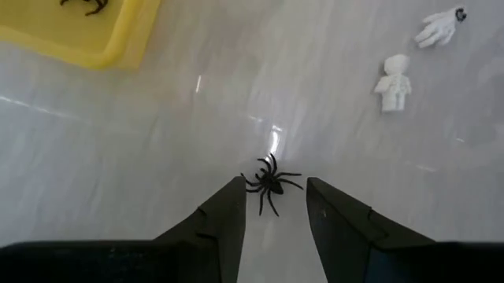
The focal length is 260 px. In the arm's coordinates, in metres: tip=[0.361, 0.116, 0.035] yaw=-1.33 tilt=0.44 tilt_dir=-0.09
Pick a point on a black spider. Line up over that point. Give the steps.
Black spider: at (270, 181)
Spot straight below the gripper: (262, 181)
Offset right in the image ≈ 0.005 m
Offset up in the image ≈ 0.001 m
Image right, in the arm's axes = (cos(yaw), sin(yaw)) = (cos(-1.33), sin(-1.33)) = (0.238, -0.971)
Image up, in the arm's axes = (-sin(yaw), cos(yaw)) = (0.971, 0.238)
Move = offset right × image right + offset up × image up = 0.005 × (0.238, -0.971) + 0.001 × (0.971, 0.238) = (0.002, -0.005) m
Target = tip + move = (0.361, 0.116) + (0.002, -0.005) = (0.363, 0.111) m
Distance to move = √(0.002² + (-0.005)²) = 0.005 m
Lined up already (within 0.02 m)? 0.005 < 0.02, so yes
